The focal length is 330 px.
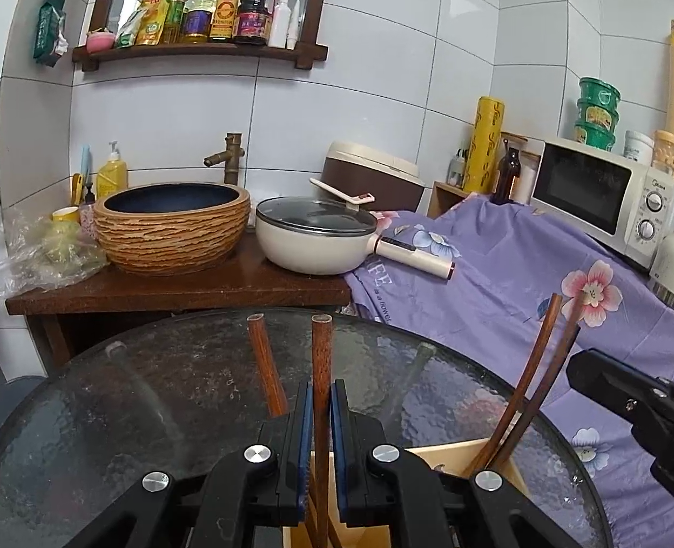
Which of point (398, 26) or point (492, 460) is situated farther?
point (398, 26)

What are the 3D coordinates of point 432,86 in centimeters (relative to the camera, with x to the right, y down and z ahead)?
(35.1, -69.3, 104.1)

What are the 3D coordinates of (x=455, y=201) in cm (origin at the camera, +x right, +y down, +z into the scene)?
(42.9, -27.0, 113.8)

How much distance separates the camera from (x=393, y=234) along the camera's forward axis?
0.78m

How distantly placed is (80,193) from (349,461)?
1055 mm

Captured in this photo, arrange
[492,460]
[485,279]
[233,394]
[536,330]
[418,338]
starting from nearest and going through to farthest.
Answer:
1. [492,460]
2. [233,394]
3. [418,338]
4. [536,330]
5. [485,279]

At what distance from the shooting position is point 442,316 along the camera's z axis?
692mm

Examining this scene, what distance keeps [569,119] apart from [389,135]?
641 mm

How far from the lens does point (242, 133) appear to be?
0.93 m

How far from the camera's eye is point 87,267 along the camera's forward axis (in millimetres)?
568

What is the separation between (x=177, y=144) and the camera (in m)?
0.87

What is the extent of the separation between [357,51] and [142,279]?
36.83 inches

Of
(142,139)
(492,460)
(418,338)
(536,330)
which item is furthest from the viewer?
(142,139)

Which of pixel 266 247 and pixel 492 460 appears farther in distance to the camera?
pixel 266 247

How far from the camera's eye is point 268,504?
0.202 ft

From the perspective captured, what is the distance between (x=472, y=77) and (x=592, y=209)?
28.28 inches

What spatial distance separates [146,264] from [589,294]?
3.205ft

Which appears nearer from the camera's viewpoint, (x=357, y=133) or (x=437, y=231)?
(x=437, y=231)

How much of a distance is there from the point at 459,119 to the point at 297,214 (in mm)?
845

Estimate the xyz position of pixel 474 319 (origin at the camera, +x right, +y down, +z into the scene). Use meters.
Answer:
(0.302, 0.093, 0.675)

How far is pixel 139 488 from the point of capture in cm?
5.6

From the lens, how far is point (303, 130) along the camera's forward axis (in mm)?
984

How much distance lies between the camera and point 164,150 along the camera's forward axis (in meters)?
0.86
